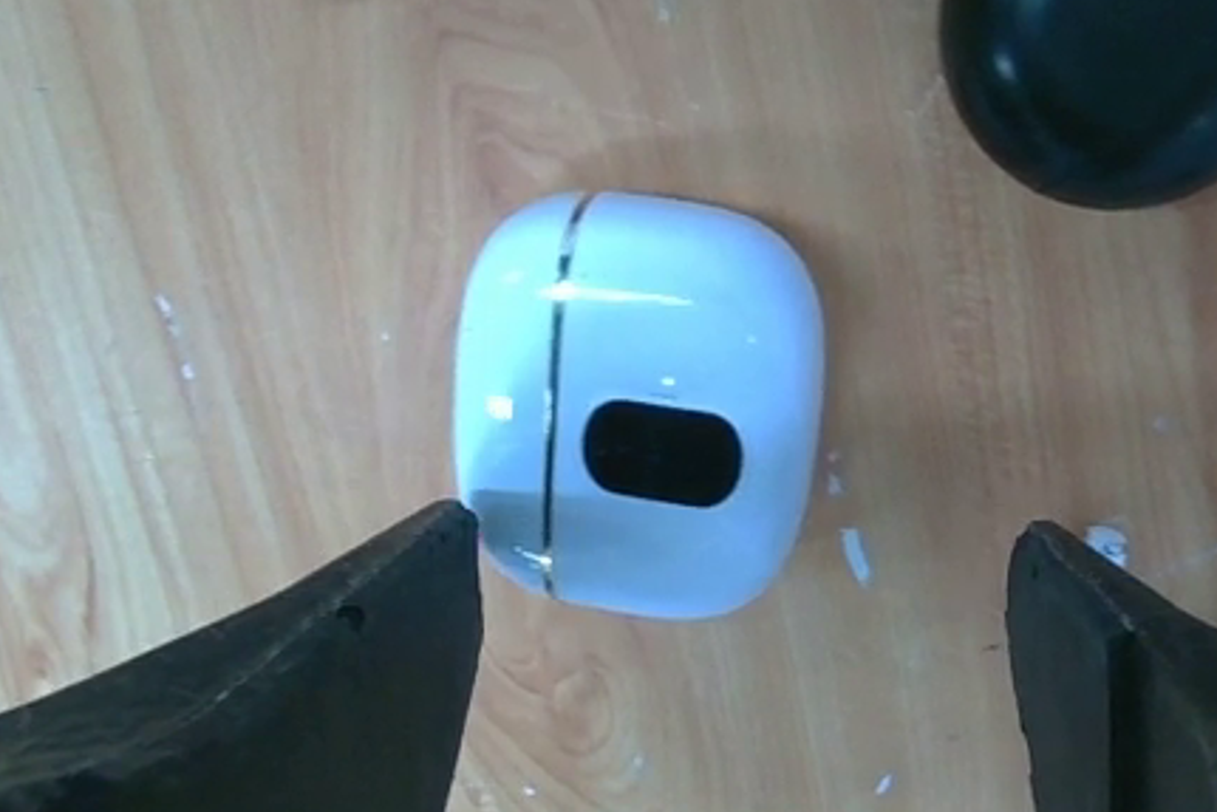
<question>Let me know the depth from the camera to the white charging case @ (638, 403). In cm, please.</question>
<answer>14 cm</answer>
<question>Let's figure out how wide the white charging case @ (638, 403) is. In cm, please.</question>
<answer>4 cm</answer>
